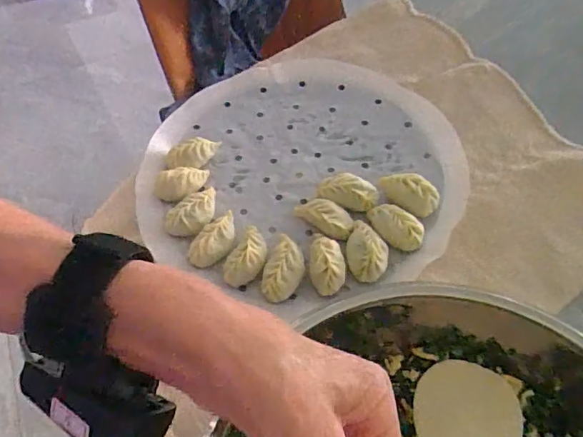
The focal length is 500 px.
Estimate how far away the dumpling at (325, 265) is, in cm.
39.2
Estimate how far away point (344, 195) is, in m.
0.418
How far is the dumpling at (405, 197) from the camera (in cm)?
42.4
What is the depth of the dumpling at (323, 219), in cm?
41.8
